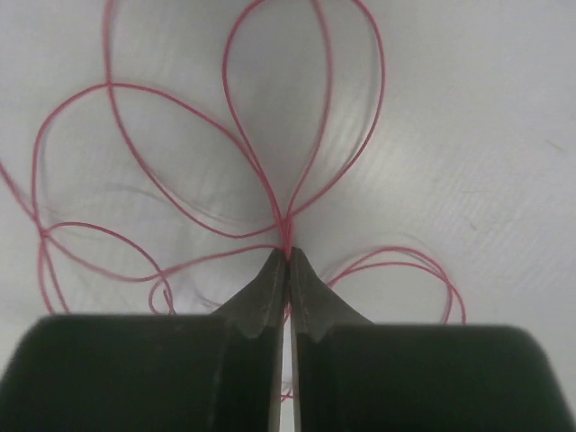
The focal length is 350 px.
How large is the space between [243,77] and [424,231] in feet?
0.315

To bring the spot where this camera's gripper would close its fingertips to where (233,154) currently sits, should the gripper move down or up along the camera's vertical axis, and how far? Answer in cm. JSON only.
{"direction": "up", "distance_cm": 4.3}

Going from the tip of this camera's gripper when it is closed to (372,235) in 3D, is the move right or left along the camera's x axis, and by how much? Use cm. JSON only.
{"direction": "right", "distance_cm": 3.7}

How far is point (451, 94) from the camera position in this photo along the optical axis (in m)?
0.130

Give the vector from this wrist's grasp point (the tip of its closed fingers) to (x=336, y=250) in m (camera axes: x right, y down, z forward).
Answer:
(0.022, -0.005, 0.002)

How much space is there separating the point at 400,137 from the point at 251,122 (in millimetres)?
57

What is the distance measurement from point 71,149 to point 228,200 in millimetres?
61

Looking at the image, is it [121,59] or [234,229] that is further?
[234,229]

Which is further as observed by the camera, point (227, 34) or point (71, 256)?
point (71, 256)

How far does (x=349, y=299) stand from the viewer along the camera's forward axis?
0.161 meters

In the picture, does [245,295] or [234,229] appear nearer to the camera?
[245,295]

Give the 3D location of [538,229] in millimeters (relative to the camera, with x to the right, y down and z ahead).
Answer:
(109, 4, 152)

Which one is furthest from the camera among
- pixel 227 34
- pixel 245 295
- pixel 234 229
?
pixel 234 229

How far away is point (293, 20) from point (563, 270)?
160 mm

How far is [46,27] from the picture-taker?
11.6 centimetres

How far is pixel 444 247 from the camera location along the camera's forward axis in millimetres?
153

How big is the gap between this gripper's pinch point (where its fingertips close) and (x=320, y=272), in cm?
1.7

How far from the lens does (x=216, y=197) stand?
140 millimetres

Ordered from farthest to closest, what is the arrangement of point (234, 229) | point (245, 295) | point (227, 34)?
point (234, 229) > point (227, 34) > point (245, 295)

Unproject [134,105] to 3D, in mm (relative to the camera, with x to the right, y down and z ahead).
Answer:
(-56, -42, 126)

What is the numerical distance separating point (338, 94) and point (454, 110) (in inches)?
1.77

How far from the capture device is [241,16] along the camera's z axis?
118 millimetres

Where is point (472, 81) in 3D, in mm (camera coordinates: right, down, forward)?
(68, -51, 128)

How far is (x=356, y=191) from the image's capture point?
0.142m

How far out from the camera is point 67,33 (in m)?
0.117

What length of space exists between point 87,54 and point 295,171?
8.3 centimetres

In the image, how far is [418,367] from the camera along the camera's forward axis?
0.100 ft
